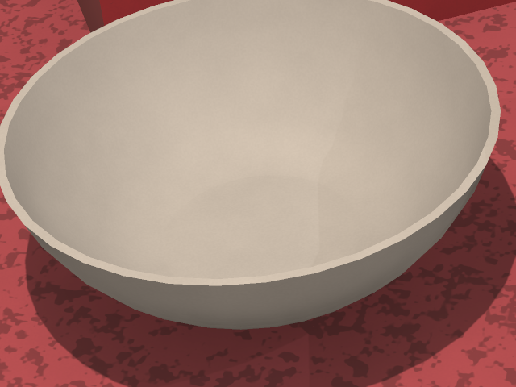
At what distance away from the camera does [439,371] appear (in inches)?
20.26

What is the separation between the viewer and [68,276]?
1.866 feet

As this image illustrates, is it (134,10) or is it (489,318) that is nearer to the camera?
(489,318)

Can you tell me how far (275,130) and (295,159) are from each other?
1.4cm

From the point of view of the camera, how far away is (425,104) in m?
0.575

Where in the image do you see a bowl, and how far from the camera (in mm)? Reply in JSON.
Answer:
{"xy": [249, 154], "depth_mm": 604}

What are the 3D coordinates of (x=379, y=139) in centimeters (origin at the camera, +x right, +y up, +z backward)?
(4.3, 1.9, -58.7)

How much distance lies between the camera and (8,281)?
1.870 feet

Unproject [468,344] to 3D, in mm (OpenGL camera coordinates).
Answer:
(67, -48, -523)

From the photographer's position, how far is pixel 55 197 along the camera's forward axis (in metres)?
0.557

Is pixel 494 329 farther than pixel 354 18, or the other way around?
pixel 354 18

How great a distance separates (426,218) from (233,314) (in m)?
0.064

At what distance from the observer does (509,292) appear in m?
0.540

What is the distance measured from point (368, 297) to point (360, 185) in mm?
54

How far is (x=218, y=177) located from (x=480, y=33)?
13.6 centimetres

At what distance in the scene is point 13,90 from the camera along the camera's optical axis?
26.15 inches

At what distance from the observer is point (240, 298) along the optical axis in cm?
48.1

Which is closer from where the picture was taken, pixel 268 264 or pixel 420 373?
pixel 420 373
